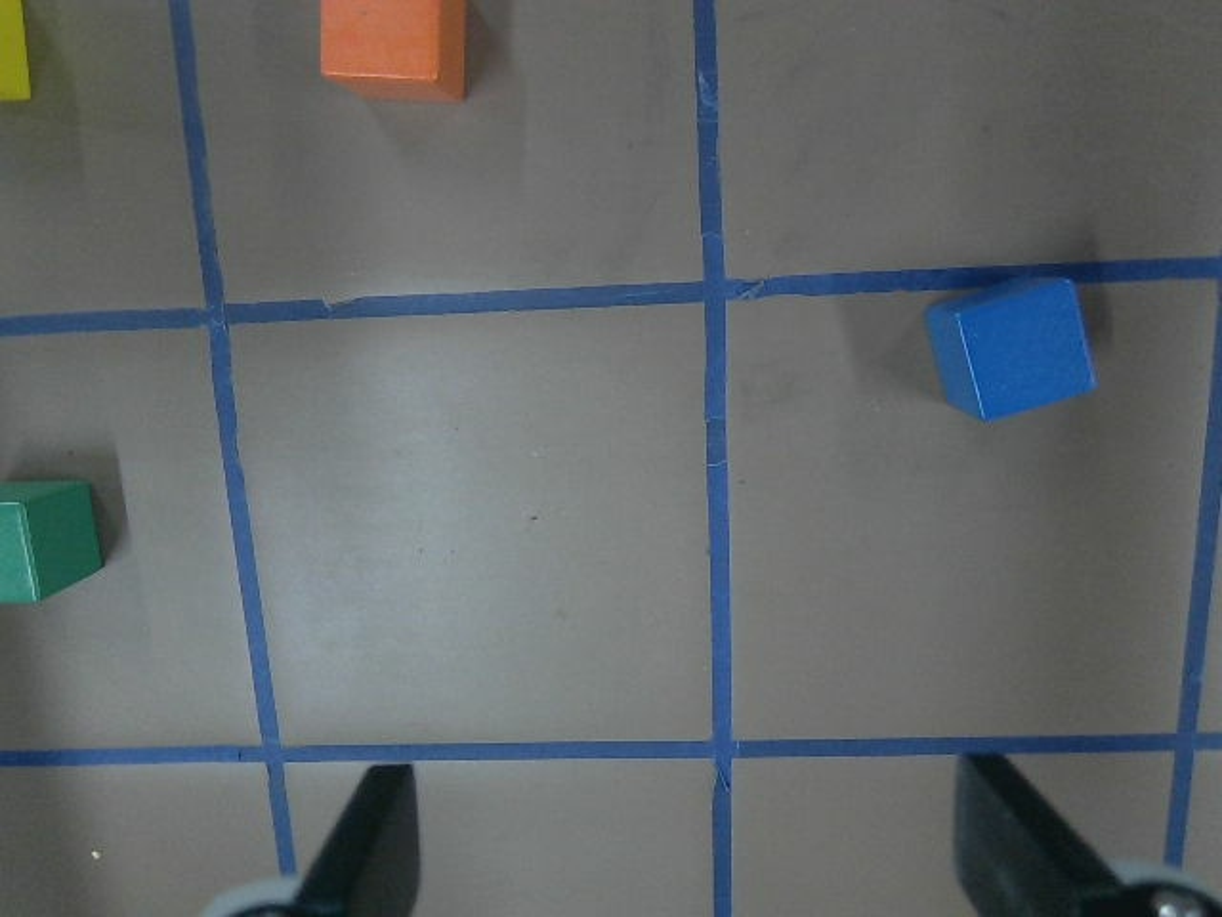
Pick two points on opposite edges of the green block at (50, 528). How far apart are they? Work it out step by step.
Actual size ≈ 5.6 cm
Edge pixels: (50, 482), (50, 595)
Size in pixels = 595 - 482 = 113 px
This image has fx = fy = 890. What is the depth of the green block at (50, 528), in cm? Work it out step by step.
Distance from the camera = focal length · actual size / size in pixels = 890 · 5.6 / 113 = 44.1 cm
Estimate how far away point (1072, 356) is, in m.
0.368
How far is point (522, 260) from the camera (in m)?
0.425
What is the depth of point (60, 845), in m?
0.509
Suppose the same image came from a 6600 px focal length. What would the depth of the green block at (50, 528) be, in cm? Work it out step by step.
Distance from the camera = focal length · actual size / size in pixels = 6600 · 5.6 / 113 = 327.1 cm
